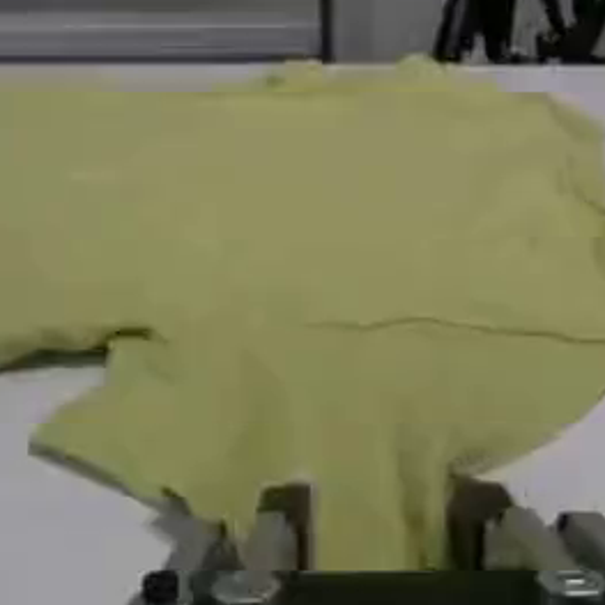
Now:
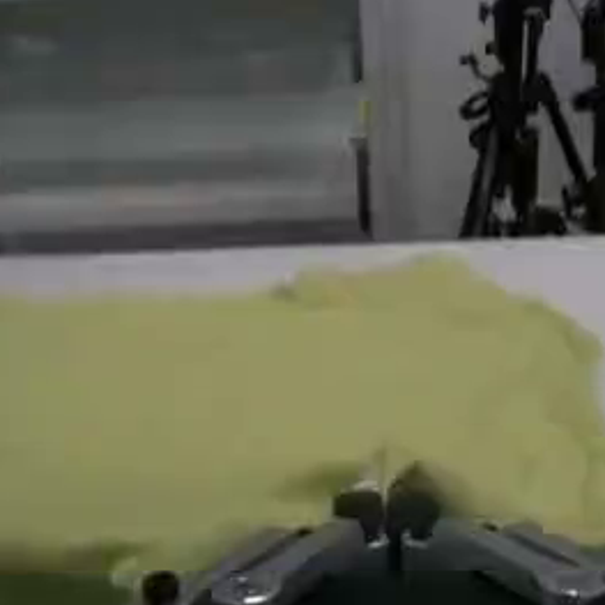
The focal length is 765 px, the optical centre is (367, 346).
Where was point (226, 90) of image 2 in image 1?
out of view
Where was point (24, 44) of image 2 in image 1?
out of view
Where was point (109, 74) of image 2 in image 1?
out of view
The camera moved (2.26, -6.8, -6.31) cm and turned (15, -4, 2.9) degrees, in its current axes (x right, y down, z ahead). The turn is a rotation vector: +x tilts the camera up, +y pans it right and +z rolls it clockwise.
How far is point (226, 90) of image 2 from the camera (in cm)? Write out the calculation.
Match in image 1: out of view, so can't triangulate
Depth: about 152.3 cm
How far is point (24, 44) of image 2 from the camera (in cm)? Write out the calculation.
Match in image 1: out of view, so can't triangulate
Depth: about 152.4 cm
